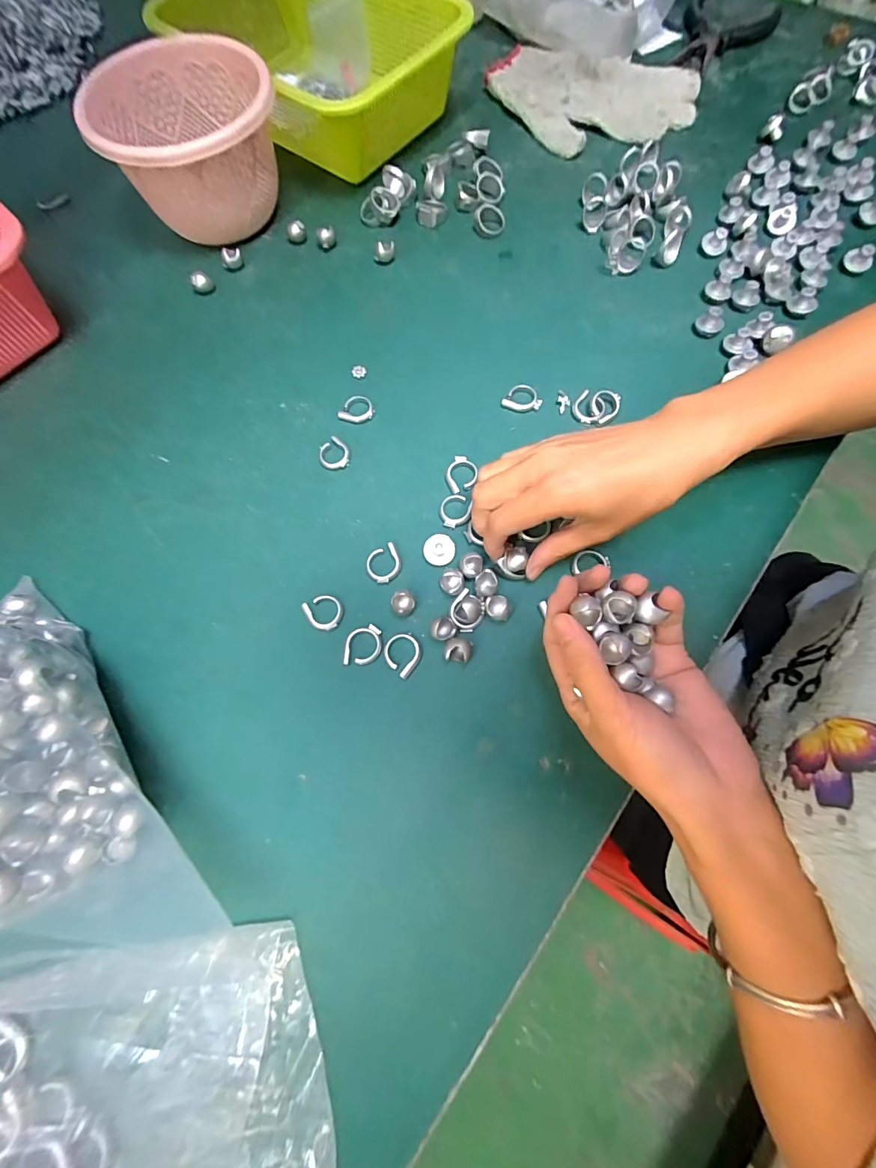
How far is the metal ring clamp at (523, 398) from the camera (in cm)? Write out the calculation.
Edges: (500, 402), (542, 402)
True span ~ 3.2 cm
Span in the image = 542 - 500 = 42 px
Focal length ~ 450 px
Distance from the camera = focal length * true span / span in the image = 450 * 3.2 / 42 = 34.3 cm
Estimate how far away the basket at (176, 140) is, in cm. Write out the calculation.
Edges: (193, 33), (195, 244)
True span ~ 18.0 cm
Span in the image = sqrt((195 - 193)**2 + (244 - 33)**2) = 211 px
Distance from the camera = focal length * true span / span in the image = 450 * 18.0 / 211 = 38.4 cm
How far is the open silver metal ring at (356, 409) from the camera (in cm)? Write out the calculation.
Edges: (337, 412), (375, 412)
True span ~ 2.9 cm
Span in the image = 375 - 337 = 38 px
Distance from the camera = focal length * true span / span in the image = 450 * 2.9 / 38 = 34.3 cm
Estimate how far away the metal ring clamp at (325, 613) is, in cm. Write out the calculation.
Edges: (301, 609), (344, 609)
True span ~ 2.8 cm
Span in the image = 344 - 301 = 43 px
Distance from the camera = focal length * true span / span in the image = 450 * 2.8 / 43 = 29.3 cm
